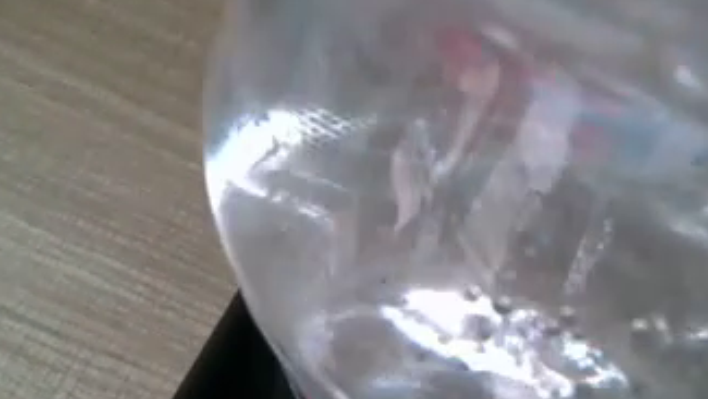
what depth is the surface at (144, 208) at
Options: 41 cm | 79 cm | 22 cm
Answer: 22 cm
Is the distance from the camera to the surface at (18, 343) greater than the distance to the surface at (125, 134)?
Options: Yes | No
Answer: No
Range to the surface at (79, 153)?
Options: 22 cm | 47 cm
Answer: 22 cm
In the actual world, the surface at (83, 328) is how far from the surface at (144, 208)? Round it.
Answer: 4 cm
